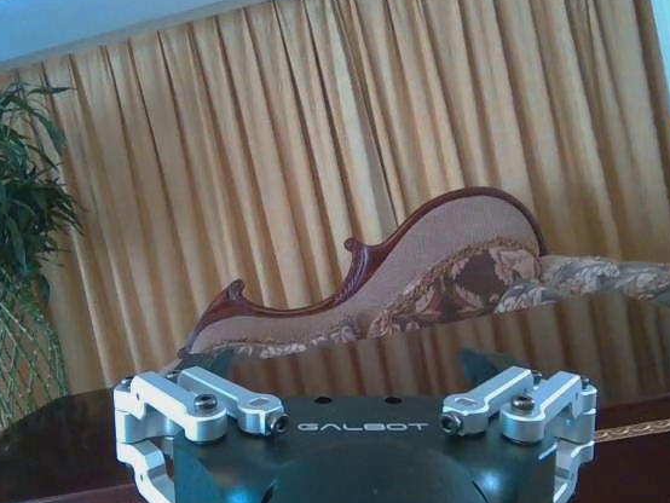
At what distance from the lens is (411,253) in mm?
2072

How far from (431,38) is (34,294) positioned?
242.8 cm

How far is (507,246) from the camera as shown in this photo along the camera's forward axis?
181.8cm

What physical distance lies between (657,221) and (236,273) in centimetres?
231.0

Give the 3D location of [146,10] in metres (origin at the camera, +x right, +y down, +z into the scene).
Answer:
(-0.928, -1.194, 2.286)

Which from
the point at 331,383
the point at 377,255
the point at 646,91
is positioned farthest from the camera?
the point at 646,91

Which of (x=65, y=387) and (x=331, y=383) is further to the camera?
(x=65, y=387)

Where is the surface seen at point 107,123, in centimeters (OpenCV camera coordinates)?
(-132.3, -74.2, 269.5)

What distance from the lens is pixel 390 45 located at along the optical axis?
2.604m

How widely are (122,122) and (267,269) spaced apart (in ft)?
3.919

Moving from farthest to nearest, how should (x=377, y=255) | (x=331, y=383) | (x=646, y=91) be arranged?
(x=646, y=91)
(x=377, y=255)
(x=331, y=383)

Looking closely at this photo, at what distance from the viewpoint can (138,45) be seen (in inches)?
104.54

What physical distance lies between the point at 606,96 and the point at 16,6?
2897mm

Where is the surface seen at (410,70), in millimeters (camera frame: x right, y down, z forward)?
(417, -1001, 2609)

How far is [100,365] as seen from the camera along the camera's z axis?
2766 mm

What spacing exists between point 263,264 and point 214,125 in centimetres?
83.8

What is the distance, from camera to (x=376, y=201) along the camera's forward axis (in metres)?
2.589

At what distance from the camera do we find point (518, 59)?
255.9cm

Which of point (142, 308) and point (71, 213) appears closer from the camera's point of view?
point (71, 213)

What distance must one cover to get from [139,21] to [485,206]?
1.954m

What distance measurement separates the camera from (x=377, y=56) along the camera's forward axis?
2598mm

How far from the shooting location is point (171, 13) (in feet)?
7.862

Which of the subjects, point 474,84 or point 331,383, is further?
point 474,84
